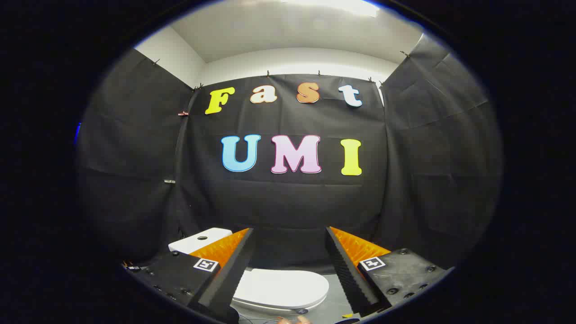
So how far away from us is the booth @ (288, 202) in this picture, in millimeters? 1004
So how far away from us is the white rectangular ceramic cistern @ (197, 240) in this picture, in millimeters? 467
So how far away from us is point (181, 233) in this picture, in millimeters? 988
So how far away from us is point (362, 173) in this picture, in millimeters? 1024
So how far away from us is point (363, 161) in this picture, in millimeters? 1041
So how far away from us is point (371, 113) in this picture, in millimeters? 1125
